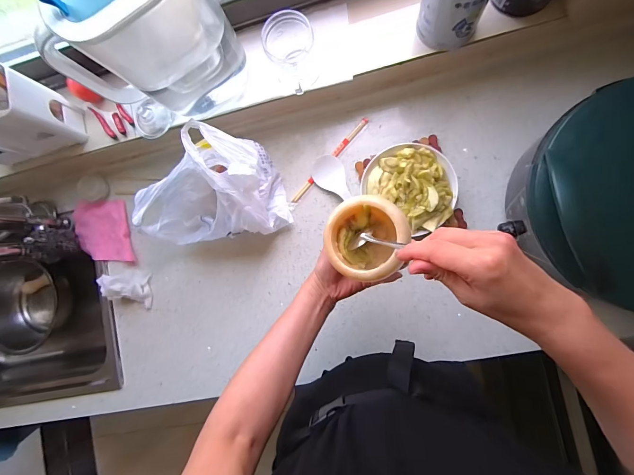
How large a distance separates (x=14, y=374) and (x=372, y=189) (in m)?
1.23

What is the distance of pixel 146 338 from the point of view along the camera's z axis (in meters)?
0.72

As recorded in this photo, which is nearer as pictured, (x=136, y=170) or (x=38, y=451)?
(x=136, y=170)

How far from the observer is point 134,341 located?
0.72 m

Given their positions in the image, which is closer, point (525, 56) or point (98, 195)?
point (525, 56)

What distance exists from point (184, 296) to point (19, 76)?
0.49m

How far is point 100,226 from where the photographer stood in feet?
2.42

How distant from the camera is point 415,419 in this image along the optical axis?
357mm

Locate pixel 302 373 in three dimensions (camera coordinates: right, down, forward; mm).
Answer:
(-30, 284, 658)

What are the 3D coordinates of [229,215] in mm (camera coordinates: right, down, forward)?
(-164, -42, 591)

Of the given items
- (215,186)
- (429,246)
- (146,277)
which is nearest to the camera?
(429,246)

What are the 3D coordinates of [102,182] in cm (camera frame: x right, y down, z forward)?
(-50.6, -12.9, 74.5)

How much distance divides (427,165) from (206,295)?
53.2 centimetres

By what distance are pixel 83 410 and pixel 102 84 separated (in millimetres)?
716

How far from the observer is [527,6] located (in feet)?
1.65

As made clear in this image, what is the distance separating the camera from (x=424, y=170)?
1.904 ft

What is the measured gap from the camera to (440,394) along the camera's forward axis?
1.408ft

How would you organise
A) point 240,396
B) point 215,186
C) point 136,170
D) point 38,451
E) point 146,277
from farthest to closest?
point 38,451
point 136,170
point 146,277
point 215,186
point 240,396

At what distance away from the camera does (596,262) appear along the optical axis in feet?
1.36

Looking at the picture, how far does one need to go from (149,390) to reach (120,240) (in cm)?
34.6

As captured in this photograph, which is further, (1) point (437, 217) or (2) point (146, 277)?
(2) point (146, 277)

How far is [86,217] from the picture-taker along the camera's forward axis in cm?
74.8

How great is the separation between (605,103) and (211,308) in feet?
2.51
